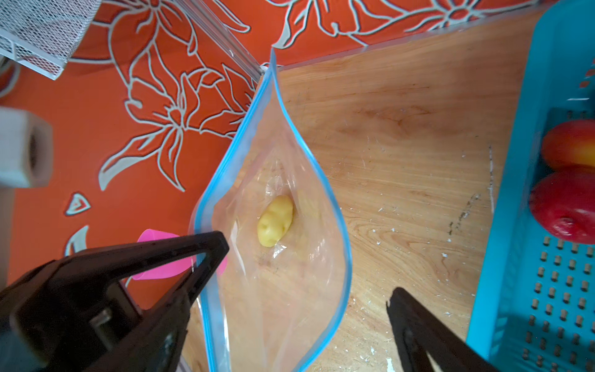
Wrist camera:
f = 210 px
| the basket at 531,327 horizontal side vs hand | Right |
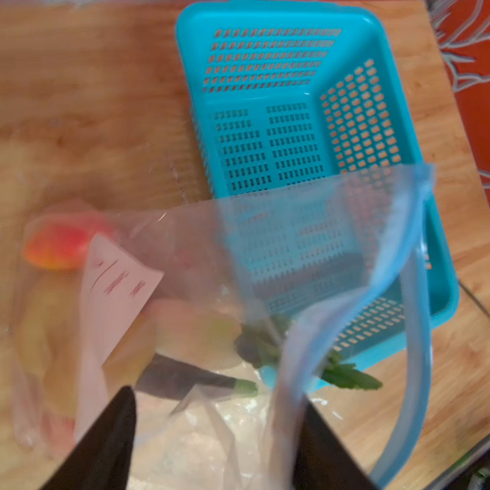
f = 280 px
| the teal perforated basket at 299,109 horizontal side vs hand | Right |
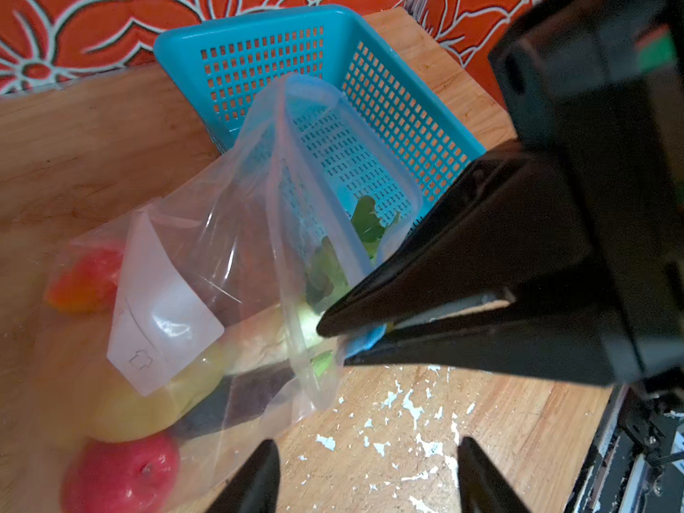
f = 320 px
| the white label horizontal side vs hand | Left |
